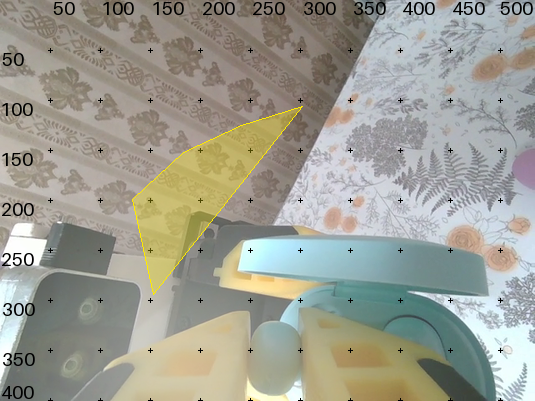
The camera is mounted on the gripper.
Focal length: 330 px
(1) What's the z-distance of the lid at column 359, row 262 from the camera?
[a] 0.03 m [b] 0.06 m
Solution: [b]
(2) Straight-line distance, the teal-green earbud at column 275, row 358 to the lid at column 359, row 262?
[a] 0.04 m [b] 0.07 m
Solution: [a]
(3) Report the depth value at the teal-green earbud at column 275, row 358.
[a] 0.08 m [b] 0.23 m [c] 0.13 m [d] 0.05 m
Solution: [a]
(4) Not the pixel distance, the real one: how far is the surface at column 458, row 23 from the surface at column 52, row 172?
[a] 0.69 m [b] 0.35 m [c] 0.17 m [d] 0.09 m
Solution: [a]
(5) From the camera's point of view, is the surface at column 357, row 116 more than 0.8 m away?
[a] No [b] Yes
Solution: [a]
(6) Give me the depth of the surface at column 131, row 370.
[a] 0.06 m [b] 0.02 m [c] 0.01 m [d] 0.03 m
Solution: [a]
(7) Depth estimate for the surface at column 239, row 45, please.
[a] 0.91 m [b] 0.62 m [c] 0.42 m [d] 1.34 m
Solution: [b]
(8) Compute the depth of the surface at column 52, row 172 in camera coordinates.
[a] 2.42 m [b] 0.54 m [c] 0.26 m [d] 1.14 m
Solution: [b]
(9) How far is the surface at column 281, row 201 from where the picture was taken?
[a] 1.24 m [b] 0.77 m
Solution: [b]
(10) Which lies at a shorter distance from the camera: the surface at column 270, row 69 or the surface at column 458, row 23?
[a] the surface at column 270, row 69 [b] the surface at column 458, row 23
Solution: [b]
